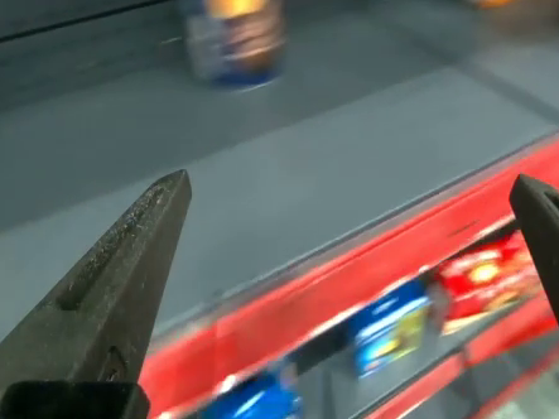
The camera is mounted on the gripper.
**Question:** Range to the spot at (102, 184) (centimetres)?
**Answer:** The depth is 26.6 cm.

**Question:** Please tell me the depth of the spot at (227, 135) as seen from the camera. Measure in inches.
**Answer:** It's roughly 11.5 in from the lens.

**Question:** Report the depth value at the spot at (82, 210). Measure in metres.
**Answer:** Its depth is about 0.254 m.

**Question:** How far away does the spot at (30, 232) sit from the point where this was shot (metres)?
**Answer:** 0.245 m.

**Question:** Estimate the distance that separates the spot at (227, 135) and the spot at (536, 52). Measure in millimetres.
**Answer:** roughly 282 mm

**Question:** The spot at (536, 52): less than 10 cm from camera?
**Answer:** no

